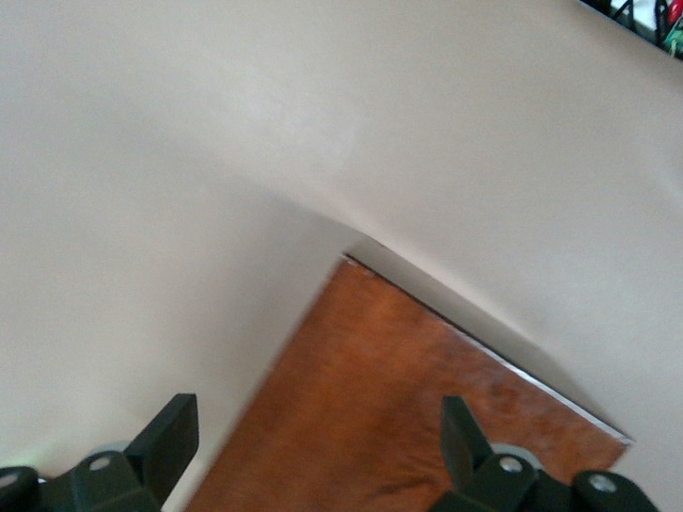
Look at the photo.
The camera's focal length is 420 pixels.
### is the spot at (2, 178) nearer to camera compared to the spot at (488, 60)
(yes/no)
no

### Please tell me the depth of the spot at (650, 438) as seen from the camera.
0.508 meters

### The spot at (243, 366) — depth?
0.570 meters

